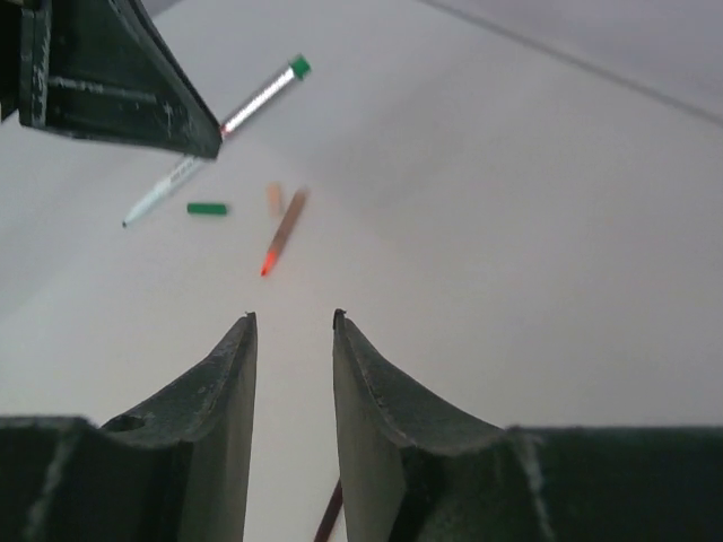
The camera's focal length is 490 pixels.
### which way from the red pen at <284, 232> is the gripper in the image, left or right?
right

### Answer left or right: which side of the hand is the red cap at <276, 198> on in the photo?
left

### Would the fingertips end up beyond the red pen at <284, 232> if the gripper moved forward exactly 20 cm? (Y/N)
N

